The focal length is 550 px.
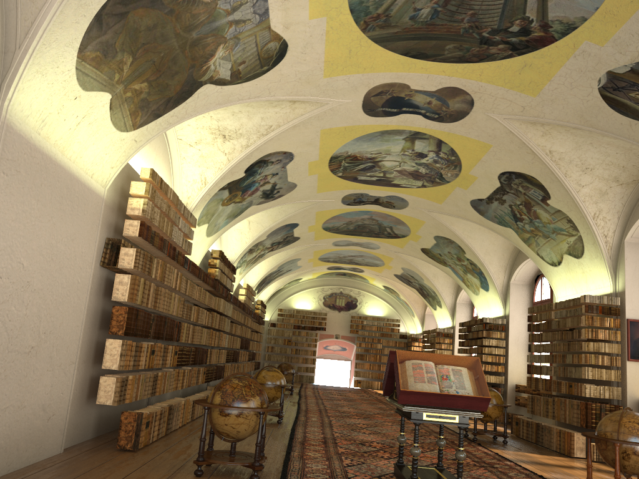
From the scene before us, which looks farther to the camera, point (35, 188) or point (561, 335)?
point (561, 335)

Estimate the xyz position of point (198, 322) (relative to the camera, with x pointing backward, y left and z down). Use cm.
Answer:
(-1515, 331, 196)

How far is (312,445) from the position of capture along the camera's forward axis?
1105cm

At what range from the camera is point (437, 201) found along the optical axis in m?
18.5

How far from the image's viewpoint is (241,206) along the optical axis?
1664 centimetres

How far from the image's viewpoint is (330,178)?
17397mm

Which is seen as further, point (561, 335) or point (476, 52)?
point (561, 335)

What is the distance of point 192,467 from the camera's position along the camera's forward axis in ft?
26.9

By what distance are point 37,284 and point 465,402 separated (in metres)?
5.94

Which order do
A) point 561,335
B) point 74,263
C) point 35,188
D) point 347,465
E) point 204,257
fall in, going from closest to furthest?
1. point 35,188
2. point 74,263
3. point 347,465
4. point 561,335
5. point 204,257

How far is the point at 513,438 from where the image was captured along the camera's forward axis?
51.2 feet

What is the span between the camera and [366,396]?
91.9 ft

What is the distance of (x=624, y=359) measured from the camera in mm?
13229

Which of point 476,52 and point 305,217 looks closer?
point 476,52

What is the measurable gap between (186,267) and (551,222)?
9.80m

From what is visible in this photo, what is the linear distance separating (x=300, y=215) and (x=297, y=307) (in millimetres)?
18622

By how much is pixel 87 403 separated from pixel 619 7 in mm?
10510

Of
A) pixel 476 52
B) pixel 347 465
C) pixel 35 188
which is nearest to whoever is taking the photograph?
pixel 35 188

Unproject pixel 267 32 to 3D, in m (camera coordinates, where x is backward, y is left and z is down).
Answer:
(-8.96, 0.84, -3.53)

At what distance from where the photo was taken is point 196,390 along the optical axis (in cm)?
1888

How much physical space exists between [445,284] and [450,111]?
688 inches

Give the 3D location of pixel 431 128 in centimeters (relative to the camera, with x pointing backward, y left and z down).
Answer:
(-1348, -273, -298)

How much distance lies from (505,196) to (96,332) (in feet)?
37.5
